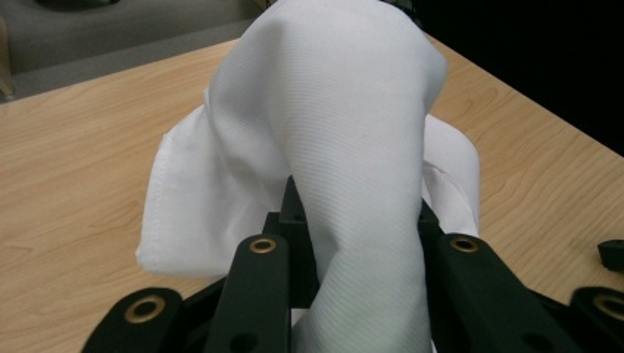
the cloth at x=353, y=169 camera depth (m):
0.07
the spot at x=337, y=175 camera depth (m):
0.07
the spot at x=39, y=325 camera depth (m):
0.20
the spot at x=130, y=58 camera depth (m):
1.40
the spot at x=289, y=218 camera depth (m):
0.08
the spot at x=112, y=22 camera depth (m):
1.56
